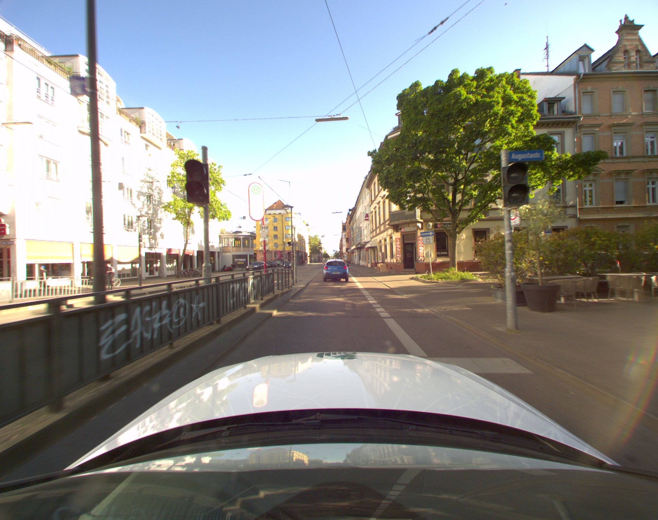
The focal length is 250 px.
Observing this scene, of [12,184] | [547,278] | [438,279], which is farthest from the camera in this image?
[12,184]

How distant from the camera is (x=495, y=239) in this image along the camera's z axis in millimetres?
7465

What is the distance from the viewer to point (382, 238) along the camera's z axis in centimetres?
2694

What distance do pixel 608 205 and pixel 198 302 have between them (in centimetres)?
2901

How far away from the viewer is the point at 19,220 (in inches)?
625

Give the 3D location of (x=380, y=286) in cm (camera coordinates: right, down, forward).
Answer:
(261, 153, 1358)

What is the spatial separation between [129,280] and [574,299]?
114 feet

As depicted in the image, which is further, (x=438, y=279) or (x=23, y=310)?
(x=438, y=279)

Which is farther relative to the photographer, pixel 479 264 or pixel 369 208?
pixel 369 208

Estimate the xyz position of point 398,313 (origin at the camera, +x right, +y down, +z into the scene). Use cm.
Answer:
(180, 152, 682)

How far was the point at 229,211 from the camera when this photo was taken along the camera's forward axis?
3517 cm

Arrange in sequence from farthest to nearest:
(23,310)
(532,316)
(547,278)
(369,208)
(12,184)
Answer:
(369,208), (12,184), (23,310), (547,278), (532,316)

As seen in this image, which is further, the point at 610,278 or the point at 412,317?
the point at 610,278

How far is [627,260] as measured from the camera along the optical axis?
27.4 ft

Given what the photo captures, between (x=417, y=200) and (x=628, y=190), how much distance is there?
19.0 meters

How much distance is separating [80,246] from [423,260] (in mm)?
27445

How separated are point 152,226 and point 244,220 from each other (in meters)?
12.8

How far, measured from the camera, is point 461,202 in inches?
568

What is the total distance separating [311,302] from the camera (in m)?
8.92

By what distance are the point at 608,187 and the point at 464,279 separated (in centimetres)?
1707

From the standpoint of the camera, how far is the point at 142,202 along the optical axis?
85.9 ft

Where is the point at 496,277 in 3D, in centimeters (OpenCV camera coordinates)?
(573, 67, 869)

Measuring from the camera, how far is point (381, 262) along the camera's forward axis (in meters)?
27.1
